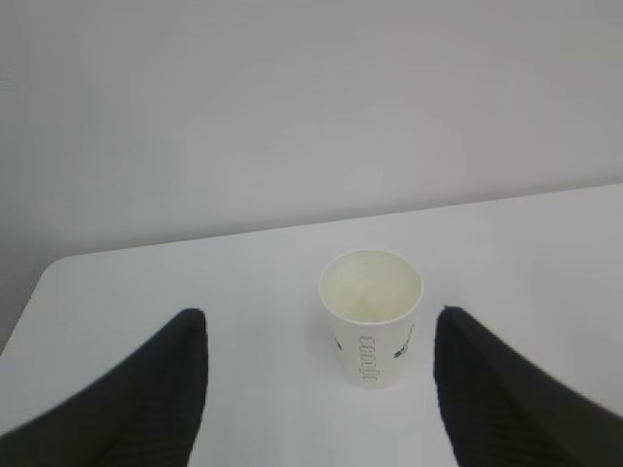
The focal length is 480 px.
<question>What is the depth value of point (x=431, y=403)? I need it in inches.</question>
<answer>Maybe 17.1 in.</answer>
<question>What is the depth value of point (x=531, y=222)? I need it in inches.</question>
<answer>Maybe 23.8 in.</answer>
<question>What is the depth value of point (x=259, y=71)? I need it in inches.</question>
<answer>Maybe 20.5 in.</answer>
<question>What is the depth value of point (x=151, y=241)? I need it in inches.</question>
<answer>Maybe 26.3 in.</answer>
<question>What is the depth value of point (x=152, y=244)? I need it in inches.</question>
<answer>Maybe 26.5 in.</answer>
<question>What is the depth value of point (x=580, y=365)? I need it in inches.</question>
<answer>Maybe 17.7 in.</answer>
